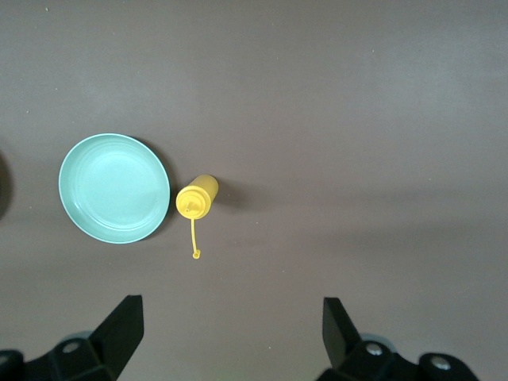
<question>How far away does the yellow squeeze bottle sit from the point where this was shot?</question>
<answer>Roughly 16.1 inches.</answer>
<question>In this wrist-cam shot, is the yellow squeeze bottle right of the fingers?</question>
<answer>No.</answer>
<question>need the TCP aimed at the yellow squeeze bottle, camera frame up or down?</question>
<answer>Up.</answer>
